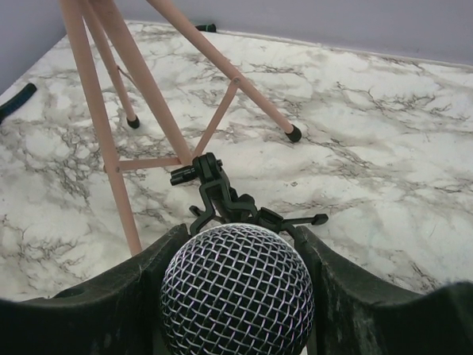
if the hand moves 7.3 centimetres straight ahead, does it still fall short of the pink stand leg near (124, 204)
Yes.
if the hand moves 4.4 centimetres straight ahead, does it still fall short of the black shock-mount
Yes.
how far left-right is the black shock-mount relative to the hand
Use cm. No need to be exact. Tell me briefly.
Just about 2 centimetres left.
